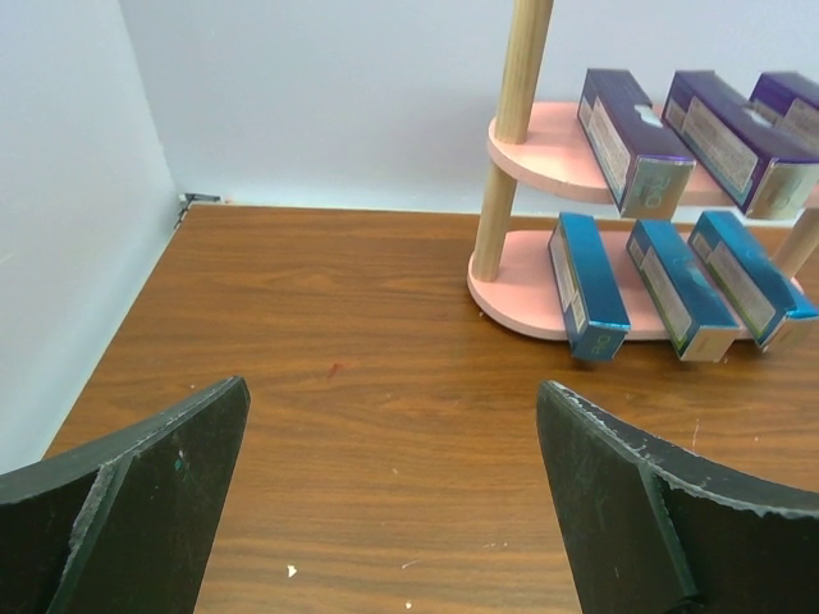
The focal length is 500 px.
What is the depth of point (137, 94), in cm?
61.5
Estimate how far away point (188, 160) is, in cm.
69.9
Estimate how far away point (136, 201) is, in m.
0.62
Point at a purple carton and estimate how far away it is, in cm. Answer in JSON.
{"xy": [765, 169], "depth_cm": 35.1}
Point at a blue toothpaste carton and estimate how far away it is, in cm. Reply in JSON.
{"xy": [593, 307], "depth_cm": 46.8}
